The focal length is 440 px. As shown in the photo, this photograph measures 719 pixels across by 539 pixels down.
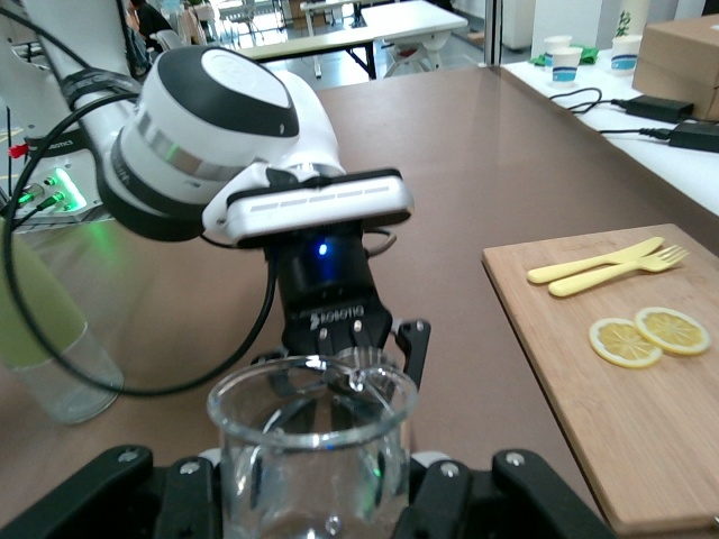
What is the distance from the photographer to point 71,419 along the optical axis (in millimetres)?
420

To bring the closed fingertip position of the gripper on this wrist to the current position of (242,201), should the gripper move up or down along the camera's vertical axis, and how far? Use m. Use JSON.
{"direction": "up", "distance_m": 0.100}

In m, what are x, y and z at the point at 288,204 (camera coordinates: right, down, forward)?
(-0.043, -0.039, 0.253)

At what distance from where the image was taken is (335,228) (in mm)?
275

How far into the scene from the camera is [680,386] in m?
0.352

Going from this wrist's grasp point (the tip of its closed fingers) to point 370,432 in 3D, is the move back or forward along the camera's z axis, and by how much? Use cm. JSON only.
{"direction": "back", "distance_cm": 5.6}

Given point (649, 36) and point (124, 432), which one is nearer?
point (124, 432)

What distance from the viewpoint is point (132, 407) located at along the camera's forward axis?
43.4cm

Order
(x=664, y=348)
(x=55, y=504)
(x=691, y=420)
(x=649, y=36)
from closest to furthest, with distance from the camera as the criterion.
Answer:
(x=55, y=504) < (x=691, y=420) < (x=664, y=348) < (x=649, y=36)

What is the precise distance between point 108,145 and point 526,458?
348 mm

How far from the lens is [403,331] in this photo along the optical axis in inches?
12.39

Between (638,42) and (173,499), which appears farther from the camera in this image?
(638,42)

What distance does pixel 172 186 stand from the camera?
0.299 metres

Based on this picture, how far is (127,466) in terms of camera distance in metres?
0.101

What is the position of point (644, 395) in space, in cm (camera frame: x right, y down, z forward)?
(22.9, 10.1, 35.0)

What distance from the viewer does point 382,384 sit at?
5.39 inches

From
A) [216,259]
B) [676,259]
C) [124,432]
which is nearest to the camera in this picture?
[124,432]

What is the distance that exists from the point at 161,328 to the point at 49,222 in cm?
48.5

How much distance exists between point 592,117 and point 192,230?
0.893 metres

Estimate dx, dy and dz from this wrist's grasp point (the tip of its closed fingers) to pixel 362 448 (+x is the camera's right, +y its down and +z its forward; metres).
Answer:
(0.011, -0.017, -0.058)

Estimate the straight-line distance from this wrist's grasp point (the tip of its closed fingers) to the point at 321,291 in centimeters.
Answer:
12.2

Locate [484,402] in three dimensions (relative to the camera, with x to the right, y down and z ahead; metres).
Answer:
(0.108, 0.116, 0.384)

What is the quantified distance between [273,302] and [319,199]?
30.4 centimetres

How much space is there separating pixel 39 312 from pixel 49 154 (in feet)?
1.841

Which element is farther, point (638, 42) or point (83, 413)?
point (638, 42)

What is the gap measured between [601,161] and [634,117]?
0.806 ft

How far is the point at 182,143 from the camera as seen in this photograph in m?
0.272
